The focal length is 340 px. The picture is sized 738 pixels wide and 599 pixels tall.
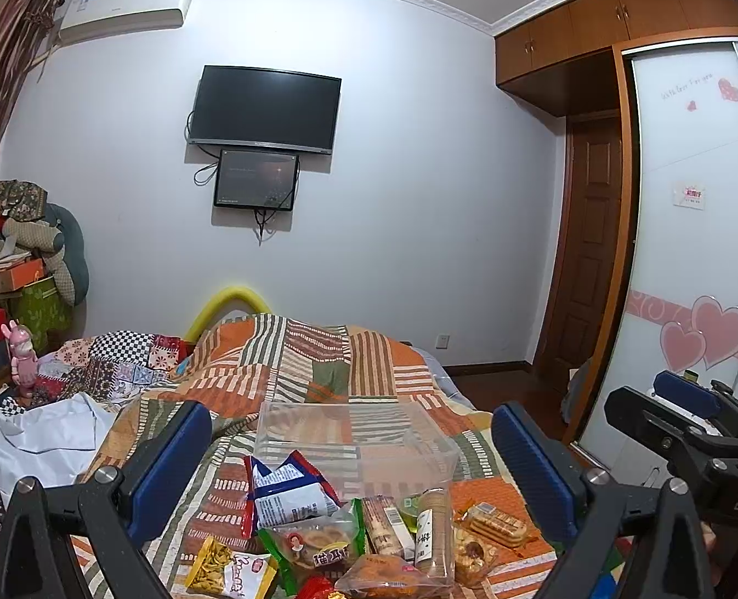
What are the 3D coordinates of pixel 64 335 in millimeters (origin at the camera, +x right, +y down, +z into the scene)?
(-1718, 192, 1315)

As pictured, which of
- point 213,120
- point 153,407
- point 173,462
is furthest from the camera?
point 213,120

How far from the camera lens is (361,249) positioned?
1.84 meters

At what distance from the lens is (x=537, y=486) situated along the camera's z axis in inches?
3.11

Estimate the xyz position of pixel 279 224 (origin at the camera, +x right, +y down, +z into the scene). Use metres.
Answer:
(-0.458, -0.388, 1.661)

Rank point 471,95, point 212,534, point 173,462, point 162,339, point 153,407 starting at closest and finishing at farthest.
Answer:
point 173,462, point 212,534, point 153,407, point 162,339, point 471,95

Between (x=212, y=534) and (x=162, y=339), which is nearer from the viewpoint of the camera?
(x=212, y=534)

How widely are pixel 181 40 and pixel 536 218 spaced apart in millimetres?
2569

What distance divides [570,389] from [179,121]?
8.690ft

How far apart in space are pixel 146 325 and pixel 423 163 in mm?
1802

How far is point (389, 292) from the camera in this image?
1.96 meters

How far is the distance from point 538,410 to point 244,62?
2.65m

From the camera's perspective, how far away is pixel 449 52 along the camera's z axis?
5.570 ft

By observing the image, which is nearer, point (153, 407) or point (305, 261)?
point (153, 407)

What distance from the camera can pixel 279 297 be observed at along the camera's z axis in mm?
1757

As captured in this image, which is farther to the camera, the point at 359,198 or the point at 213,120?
the point at 359,198

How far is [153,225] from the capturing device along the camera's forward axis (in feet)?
4.71

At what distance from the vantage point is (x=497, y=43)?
1.74 meters

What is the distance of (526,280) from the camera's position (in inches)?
90.51

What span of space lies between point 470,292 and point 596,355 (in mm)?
1020

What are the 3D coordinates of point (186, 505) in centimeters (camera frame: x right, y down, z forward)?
(-22.5, 25.7, 31.7)

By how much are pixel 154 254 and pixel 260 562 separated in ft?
5.47

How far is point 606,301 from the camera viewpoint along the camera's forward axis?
1.77 metres
